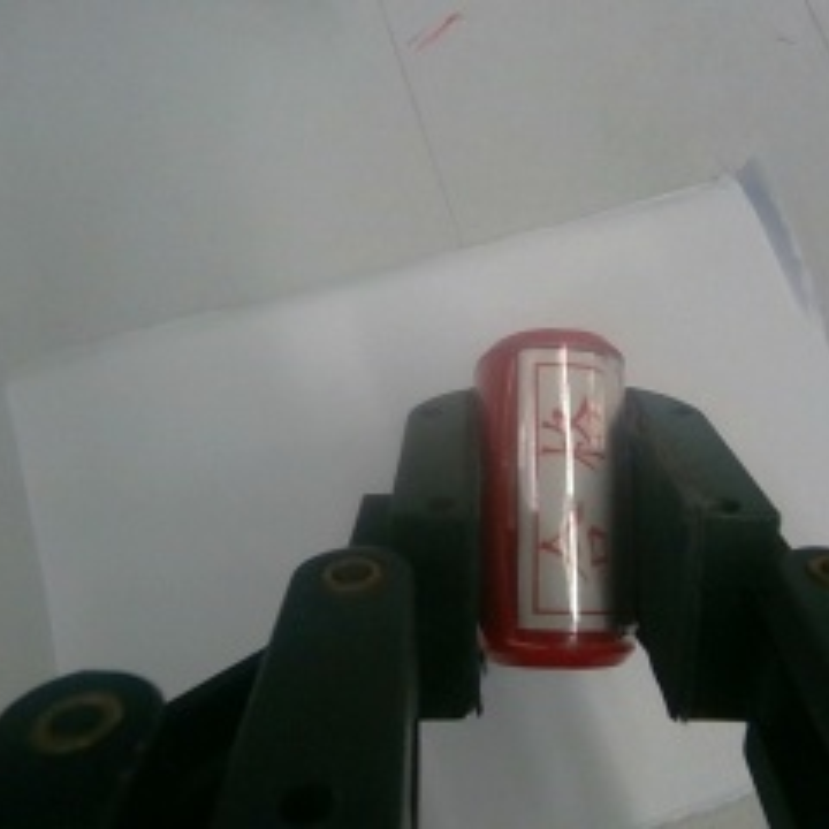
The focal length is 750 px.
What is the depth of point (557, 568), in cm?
9.3
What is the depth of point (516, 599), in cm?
9.3
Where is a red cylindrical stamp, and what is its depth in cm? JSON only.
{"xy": [547, 378], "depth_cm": 10.2}
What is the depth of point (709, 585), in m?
0.076
